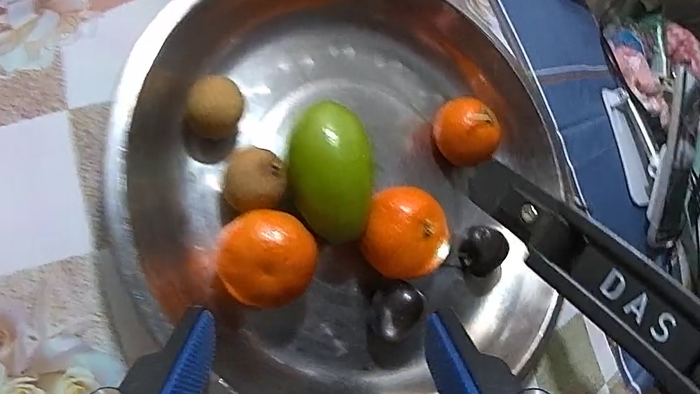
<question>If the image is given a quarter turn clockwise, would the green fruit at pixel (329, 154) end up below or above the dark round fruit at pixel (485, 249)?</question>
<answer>above</answer>
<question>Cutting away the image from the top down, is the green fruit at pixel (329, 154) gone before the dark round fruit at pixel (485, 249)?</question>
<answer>yes</answer>
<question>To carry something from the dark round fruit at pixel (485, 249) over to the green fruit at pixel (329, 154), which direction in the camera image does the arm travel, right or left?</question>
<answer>left</answer>
